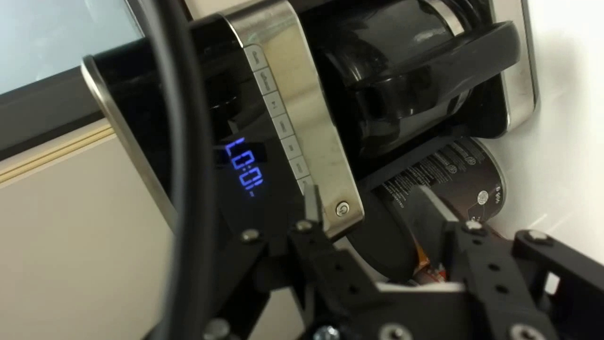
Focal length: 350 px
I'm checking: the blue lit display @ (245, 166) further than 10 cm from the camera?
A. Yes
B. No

A

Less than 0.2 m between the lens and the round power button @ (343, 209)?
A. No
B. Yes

A

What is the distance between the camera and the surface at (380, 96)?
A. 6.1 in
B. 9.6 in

B

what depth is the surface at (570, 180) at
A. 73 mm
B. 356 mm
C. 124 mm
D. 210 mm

B

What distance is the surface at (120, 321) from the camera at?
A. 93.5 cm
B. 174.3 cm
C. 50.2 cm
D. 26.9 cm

C

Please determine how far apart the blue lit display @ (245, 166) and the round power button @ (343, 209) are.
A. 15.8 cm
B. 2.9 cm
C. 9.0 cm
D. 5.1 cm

C

